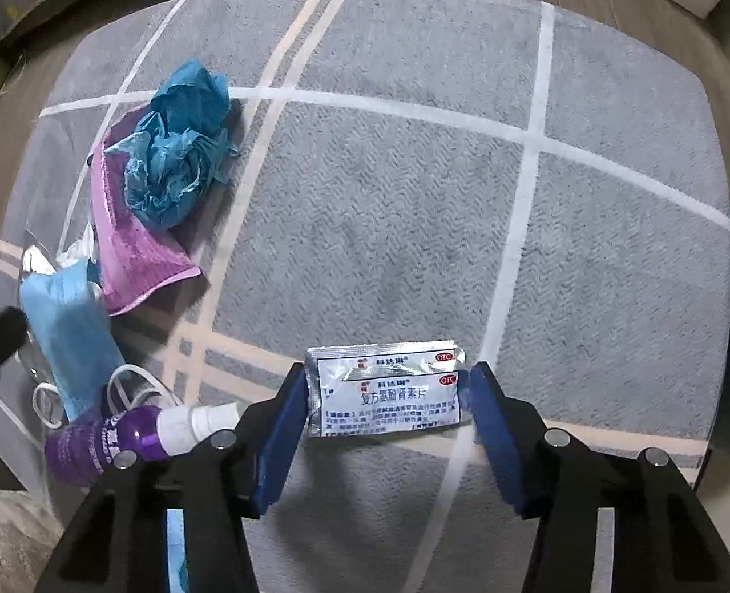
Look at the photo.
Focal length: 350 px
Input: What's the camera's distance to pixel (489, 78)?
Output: 13.1 cm
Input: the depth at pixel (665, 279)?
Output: 11.3 cm
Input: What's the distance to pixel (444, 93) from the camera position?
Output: 13.4 cm
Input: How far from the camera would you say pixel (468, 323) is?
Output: 12.7 cm
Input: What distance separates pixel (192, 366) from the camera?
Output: 14.1 cm
